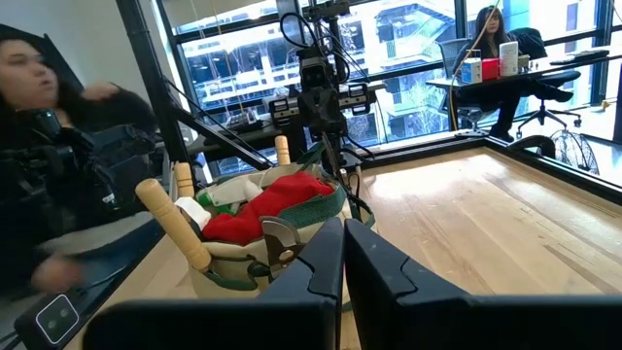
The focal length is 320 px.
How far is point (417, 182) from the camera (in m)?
0.63
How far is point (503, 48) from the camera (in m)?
2.17
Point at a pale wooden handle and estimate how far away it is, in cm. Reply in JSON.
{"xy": [182, 166], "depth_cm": 35.9}
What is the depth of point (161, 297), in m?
0.42
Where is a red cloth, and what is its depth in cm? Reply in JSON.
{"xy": [296, 188], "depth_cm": 29.8}
